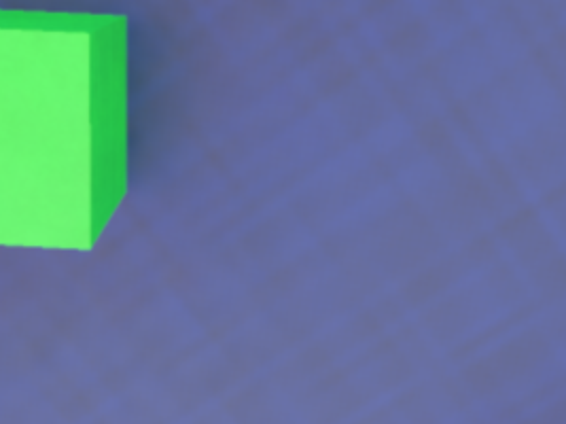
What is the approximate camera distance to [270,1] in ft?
0.625

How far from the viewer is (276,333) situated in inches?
8.37

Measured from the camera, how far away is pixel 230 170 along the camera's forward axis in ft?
0.660

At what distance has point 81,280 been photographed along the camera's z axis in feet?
0.685

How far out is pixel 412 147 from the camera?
20.0 cm

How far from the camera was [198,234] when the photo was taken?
0.205m
